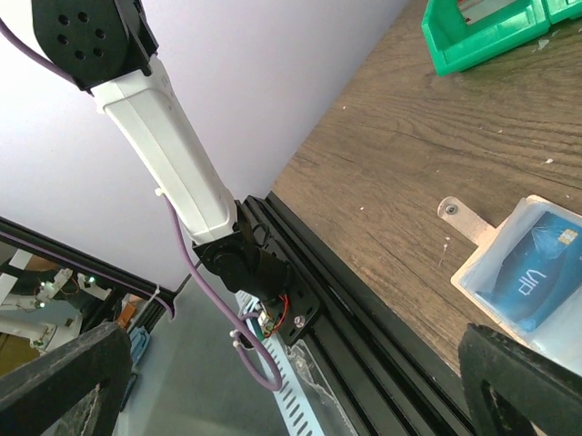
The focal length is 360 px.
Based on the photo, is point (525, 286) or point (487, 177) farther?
point (487, 177)

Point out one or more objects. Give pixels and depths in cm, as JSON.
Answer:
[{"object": "holder", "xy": [479, 271], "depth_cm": 29.3}, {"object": "card", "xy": [532, 277], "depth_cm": 26.9}, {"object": "black frame rail", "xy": [364, 300], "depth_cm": 39.7}]

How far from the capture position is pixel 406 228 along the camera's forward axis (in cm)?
40.0

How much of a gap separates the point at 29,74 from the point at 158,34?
21.1 centimetres

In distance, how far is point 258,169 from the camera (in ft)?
2.51

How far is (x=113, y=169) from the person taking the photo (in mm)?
652

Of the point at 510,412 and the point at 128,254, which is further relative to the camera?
the point at 128,254

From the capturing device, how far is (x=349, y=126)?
60.3 centimetres

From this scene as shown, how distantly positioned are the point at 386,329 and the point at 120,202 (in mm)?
551

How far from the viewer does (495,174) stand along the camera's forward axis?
1.141 ft

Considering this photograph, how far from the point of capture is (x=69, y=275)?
3.704ft

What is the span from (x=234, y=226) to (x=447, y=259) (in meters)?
0.23

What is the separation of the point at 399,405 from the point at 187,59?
2.043ft

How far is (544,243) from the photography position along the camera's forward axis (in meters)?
0.27

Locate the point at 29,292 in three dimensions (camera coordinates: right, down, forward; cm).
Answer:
(-82.1, 23.5, 111.0)

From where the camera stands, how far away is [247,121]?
0.72 metres

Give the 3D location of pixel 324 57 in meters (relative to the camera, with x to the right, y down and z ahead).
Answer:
(0.072, -0.328, 0.722)

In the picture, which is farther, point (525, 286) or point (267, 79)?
point (267, 79)
